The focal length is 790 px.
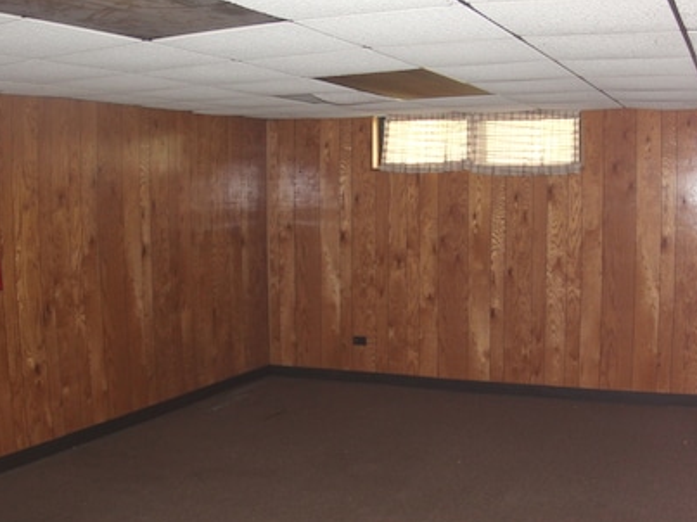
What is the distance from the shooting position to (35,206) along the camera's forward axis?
475 cm

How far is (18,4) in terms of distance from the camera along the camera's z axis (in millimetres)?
2344

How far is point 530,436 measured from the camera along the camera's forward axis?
197 inches

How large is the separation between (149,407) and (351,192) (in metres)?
2.34

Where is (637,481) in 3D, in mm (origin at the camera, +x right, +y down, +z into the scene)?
(1586, 1211, 4165)

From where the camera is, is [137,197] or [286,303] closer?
[137,197]

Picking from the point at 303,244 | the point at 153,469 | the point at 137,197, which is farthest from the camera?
the point at 303,244

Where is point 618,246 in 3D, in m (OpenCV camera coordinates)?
(1.98, -0.11, 5.63)

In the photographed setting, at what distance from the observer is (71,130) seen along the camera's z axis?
4973 mm

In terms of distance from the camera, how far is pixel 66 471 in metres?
4.58

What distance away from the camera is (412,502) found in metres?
4.01

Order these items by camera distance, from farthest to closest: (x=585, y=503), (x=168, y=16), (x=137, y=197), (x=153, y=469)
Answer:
(x=137, y=197)
(x=153, y=469)
(x=585, y=503)
(x=168, y=16)

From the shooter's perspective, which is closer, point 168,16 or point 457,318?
point 168,16

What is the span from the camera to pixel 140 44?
118 inches

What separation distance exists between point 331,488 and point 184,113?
9.93 ft

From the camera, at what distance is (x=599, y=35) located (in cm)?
275

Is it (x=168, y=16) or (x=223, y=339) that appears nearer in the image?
(x=168, y=16)

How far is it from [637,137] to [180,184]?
3316 millimetres

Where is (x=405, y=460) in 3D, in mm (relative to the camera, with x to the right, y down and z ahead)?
(343, 1198, 4648)

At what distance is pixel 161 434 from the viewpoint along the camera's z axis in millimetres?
5250

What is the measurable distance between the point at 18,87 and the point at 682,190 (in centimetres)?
425

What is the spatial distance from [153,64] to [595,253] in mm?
3550

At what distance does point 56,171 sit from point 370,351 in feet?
9.42
